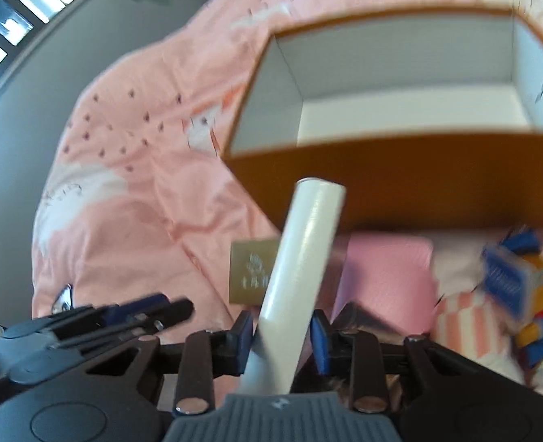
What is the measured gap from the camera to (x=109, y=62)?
1.21 m

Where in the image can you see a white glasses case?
[302, 264]

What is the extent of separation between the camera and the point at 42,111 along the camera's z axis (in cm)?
97.0

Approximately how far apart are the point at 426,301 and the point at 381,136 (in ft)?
0.41

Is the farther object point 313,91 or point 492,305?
point 313,91

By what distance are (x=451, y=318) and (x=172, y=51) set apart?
63.5 cm

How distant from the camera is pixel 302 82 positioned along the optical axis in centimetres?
37.2

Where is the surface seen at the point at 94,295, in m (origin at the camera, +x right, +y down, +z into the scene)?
(-0.177, 0.071, 0.260)

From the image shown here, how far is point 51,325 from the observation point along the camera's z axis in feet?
0.56

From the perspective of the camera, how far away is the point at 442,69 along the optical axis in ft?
0.98

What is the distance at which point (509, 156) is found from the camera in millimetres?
144

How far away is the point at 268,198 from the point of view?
0.24 metres

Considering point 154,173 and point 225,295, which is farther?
point 154,173

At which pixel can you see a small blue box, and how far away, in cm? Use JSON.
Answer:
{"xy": [505, 280], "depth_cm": 15.0}

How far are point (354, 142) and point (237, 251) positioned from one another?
15.0cm

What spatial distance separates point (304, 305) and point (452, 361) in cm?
7.1

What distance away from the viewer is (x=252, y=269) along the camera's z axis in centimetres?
26.1

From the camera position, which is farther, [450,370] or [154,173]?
[154,173]

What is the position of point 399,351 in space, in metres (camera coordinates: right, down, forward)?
(0.039, 0.040, 0.082)
